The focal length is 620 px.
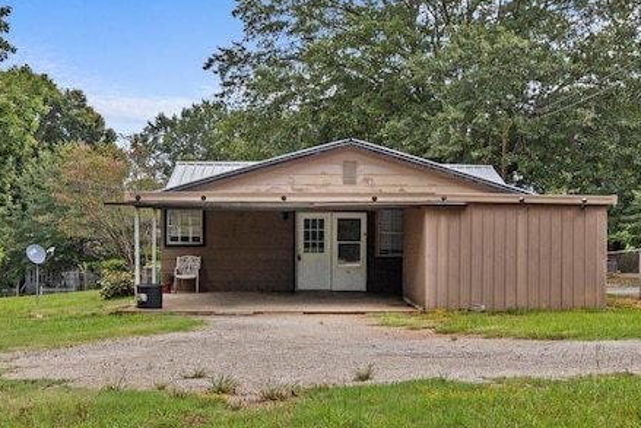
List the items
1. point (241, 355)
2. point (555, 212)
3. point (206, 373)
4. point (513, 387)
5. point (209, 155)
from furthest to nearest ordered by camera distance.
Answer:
point (209, 155)
point (555, 212)
point (241, 355)
point (206, 373)
point (513, 387)

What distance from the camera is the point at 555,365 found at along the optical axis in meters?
5.57

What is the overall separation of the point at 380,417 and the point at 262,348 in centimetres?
355

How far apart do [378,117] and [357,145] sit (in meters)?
9.41

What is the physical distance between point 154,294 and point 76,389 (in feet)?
21.4

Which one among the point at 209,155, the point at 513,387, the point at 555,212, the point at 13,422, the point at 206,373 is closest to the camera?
the point at 13,422

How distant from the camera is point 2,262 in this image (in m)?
29.1

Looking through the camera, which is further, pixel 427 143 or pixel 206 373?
pixel 427 143

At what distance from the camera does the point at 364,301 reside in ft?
41.5

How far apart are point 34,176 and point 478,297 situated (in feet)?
82.1

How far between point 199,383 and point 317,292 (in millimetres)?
9391

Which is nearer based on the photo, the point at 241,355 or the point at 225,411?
the point at 225,411

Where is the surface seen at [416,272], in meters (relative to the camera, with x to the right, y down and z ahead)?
(1.86, 1.14, 11.99)

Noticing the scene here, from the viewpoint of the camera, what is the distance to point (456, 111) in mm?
18837

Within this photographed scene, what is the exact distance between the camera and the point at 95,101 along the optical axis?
48.2m

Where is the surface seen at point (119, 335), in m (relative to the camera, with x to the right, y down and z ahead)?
(-2.74, 1.65, 8.37)

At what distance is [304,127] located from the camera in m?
23.0

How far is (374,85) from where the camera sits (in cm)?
2323

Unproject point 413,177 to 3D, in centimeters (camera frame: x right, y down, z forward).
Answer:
(203, -78, 1357)

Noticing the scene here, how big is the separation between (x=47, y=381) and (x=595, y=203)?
30.5 ft

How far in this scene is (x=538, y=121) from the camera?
63.4ft

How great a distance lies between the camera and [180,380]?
518 centimetres
